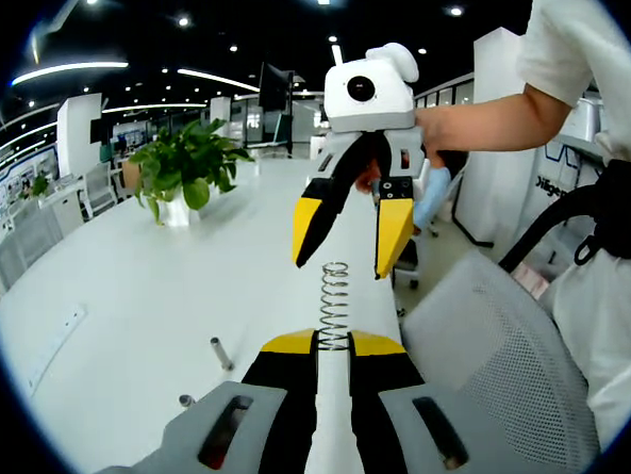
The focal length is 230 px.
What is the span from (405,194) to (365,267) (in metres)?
0.338

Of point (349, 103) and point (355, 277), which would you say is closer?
point (349, 103)

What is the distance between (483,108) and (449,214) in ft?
10.560

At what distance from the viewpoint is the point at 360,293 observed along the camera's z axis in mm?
385

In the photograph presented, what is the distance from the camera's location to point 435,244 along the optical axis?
2.233 m

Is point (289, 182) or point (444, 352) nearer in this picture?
point (444, 352)

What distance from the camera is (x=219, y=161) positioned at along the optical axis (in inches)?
21.86

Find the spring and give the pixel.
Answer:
(334, 303)

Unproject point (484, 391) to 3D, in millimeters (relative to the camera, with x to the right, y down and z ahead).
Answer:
(175, 165, 143)

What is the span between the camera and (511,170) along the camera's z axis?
1.558 metres

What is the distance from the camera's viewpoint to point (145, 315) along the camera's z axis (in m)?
0.290

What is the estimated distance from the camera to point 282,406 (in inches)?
2.14

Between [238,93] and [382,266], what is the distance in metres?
6.593

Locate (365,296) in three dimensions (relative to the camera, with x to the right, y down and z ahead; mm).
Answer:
(86, 104, 377)

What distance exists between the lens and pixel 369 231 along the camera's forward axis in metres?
0.604

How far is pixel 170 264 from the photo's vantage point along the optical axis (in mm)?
425

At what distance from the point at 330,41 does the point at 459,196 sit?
353.4cm

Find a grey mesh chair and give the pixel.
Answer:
(490, 346)

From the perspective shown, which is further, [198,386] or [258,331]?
[258,331]
